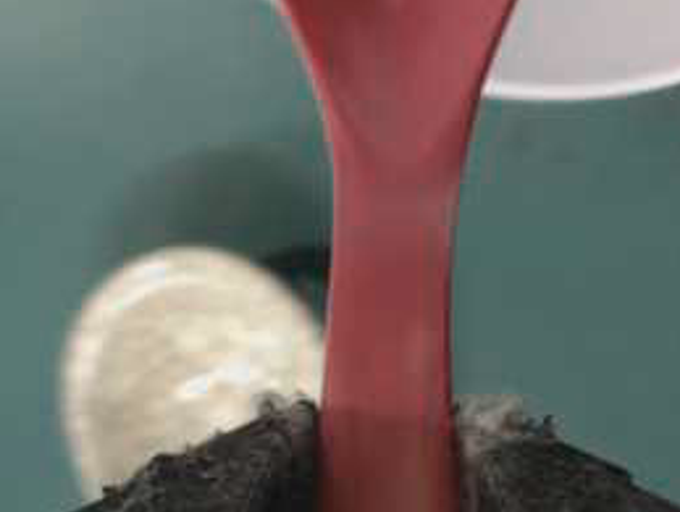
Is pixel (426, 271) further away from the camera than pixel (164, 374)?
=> no
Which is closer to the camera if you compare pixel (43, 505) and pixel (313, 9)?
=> pixel (313, 9)
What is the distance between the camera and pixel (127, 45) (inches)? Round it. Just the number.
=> 15
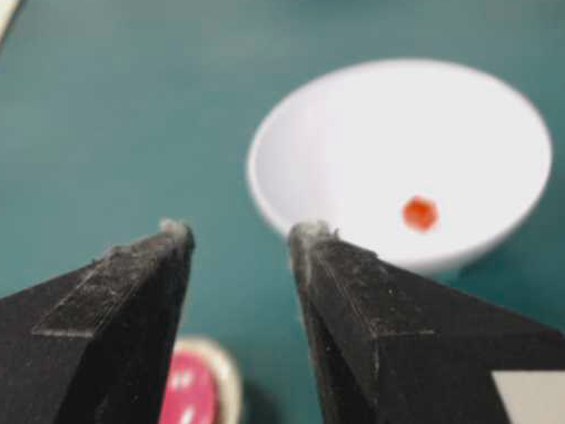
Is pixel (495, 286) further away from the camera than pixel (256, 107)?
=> no
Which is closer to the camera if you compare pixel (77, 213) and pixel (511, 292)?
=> pixel (511, 292)
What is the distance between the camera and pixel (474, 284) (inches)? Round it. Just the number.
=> 16
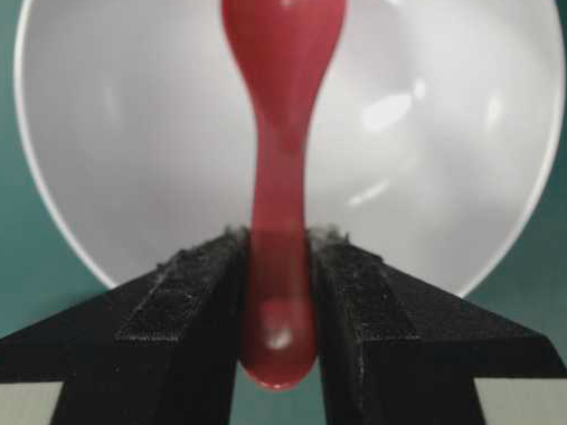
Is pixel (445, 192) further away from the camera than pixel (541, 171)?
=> yes
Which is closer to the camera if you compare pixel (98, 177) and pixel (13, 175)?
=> pixel (98, 177)
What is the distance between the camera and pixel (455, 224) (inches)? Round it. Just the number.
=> 9
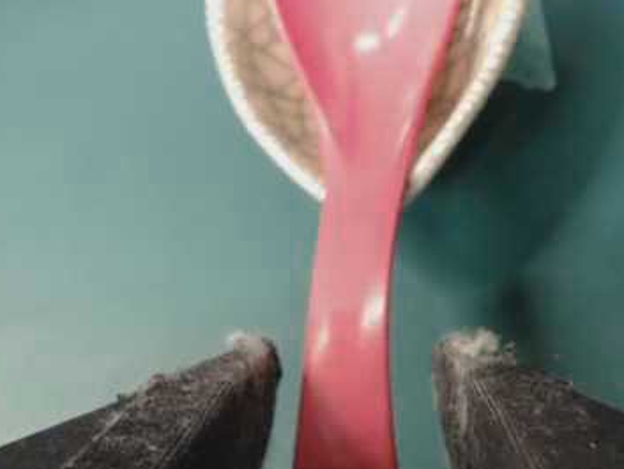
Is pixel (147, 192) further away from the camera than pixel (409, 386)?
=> yes
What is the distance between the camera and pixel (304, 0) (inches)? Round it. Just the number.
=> 9
